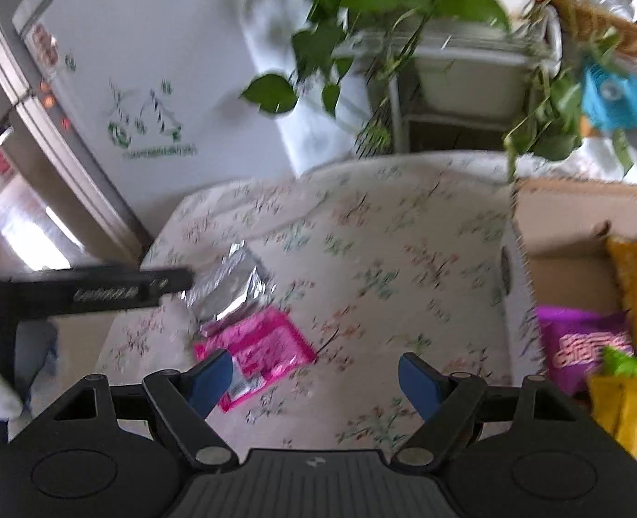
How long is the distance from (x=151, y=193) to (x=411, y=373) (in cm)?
65.4

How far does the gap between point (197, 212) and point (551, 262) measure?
423mm

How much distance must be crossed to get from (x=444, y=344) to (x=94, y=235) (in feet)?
3.04

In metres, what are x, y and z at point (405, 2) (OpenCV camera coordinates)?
(0.068, -0.203, 0.208)

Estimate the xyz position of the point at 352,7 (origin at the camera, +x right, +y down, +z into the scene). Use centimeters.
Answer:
(2.6, -19.1, 20.6)

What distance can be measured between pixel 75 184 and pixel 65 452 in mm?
801

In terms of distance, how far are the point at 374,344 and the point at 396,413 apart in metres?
0.06

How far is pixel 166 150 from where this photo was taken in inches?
19.32

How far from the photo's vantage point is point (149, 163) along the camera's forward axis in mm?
539

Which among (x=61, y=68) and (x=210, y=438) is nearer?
(x=210, y=438)

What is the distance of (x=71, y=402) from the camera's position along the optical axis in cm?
6.4

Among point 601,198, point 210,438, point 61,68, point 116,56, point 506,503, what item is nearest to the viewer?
point 506,503

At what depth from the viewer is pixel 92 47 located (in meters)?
0.35

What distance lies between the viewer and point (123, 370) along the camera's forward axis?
29.2cm

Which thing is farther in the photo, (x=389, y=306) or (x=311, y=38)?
(x=311, y=38)

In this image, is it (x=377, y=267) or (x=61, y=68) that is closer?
(x=377, y=267)

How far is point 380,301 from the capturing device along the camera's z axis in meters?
0.28

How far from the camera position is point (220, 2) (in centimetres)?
25.9

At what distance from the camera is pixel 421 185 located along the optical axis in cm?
37.3

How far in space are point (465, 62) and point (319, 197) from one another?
0.36 metres

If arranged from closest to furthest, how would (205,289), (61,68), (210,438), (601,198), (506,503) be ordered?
(506,503)
(210,438)
(601,198)
(205,289)
(61,68)

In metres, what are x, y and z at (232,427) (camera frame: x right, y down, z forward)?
(-0.066, 0.128, 0.234)

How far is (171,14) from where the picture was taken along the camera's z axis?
0.924 ft
